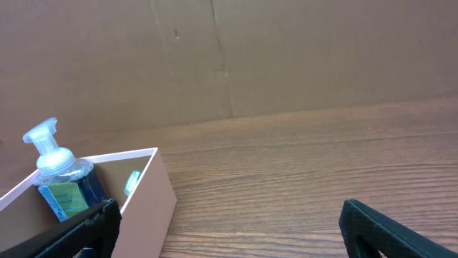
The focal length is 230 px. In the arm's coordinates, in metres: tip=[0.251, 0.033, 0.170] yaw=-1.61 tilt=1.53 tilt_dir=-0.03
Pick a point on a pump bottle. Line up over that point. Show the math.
Pump bottle: at (55, 172)
Where the gripper would land: below the picture
Offset right in the picture ≈ -0.249 m
Offset up in the picture ≈ 0.177 m
Picture right, in the arm's axes = (cos(yaw), sin(yaw)) = (cos(-1.61), sin(-1.61)) = (-0.039, -0.999)
Picture up, in the arm's axes = (-sin(yaw), cos(yaw)) = (0.999, -0.039)
Move = offset right × picture right + offset up × picture up = -0.249 × (-0.039, -0.999) + 0.177 × (0.999, -0.039) = (0.187, 0.242) m
Goal = tip + move = (0.251, 0.033) + (0.187, 0.242) = (0.438, 0.275) m
Distance to move = √(0.187² + 0.242²) = 0.306 m
Lined up before the move (within 0.02 m)? 0.306 ≥ 0.02, so no
